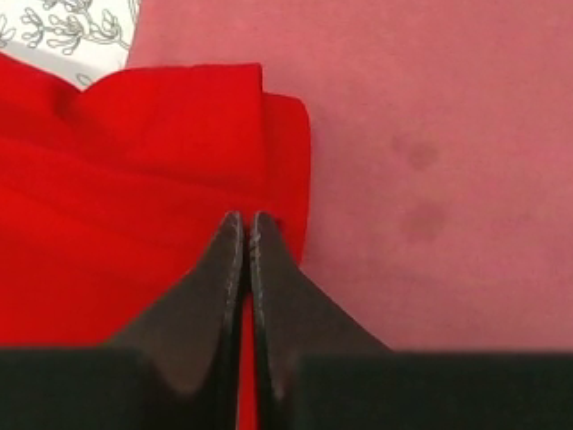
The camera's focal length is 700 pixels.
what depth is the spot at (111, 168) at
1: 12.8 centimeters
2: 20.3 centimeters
2
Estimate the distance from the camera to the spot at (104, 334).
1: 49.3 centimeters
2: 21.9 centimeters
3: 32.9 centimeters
2
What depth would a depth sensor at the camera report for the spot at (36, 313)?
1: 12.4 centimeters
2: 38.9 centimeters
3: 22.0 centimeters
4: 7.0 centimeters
3
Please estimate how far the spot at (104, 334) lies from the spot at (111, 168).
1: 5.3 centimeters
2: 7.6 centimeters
1
